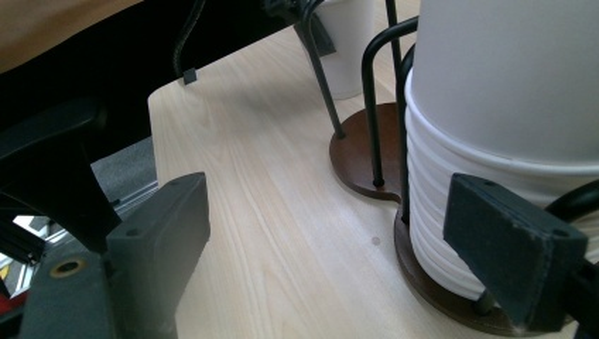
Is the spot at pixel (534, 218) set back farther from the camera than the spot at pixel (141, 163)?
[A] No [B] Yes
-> [A]
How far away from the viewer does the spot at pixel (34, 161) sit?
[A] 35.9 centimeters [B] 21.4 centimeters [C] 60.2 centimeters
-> [A]
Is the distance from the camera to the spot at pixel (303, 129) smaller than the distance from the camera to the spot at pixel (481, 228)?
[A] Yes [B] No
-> [B]
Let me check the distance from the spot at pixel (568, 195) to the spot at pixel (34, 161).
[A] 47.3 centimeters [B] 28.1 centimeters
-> [A]
